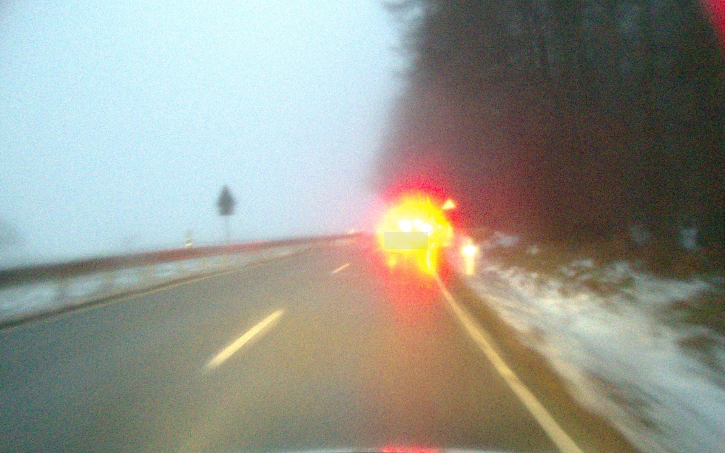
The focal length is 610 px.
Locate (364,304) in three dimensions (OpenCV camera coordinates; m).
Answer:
(-0.07, 1.46, 11.49)

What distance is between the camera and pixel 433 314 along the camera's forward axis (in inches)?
396

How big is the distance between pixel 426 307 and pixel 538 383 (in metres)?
4.75

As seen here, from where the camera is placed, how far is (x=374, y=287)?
1418 centimetres

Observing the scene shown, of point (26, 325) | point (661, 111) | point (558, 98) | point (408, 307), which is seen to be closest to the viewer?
point (26, 325)

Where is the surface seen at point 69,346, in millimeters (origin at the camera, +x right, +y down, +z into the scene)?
(-3588, 1410, 7311)

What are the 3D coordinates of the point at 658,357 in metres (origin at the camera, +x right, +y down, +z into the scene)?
(3.69, 1.63, 7.76)

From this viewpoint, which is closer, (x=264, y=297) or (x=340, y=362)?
(x=340, y=362)

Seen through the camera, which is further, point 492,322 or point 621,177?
point 621,177

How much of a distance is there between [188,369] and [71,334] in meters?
2.71

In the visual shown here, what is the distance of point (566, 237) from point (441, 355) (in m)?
13.4

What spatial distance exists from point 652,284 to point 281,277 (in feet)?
30.7

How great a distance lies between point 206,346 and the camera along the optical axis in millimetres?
7459

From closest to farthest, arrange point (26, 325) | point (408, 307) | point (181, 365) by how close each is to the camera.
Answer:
point (181, 365)
point (26, 325)
point (408, 307)

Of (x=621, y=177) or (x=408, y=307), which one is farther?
(x=621, y=177)

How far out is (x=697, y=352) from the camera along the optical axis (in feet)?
22.4

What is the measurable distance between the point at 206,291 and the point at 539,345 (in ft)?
26.4

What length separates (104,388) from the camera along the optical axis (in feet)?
18.2

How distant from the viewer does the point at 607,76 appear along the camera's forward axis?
53.1 feet

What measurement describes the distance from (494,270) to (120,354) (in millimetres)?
14967

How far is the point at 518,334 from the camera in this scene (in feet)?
26.7

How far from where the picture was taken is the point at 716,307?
333 inches

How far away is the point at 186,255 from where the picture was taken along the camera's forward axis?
1708 centimetres
